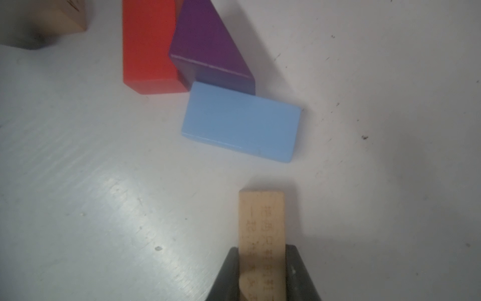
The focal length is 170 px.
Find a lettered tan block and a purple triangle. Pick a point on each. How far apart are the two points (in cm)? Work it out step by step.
Lettered tan block: at (261, 218), depth ≈ 8.3 cm
Purple triangle: at (206, 39), depth ≈ 7.8 cm
Offset across the image ≈ 8.3 cm
Depth offset = 8.3 − 7.8 = 0.5 cm
Total distance = √(offset across the image² + depth offset²) = √(8.3² + 0.5²) = 8.3 cm
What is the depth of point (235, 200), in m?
0.098
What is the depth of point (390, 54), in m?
0.108
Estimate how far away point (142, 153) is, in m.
0.098
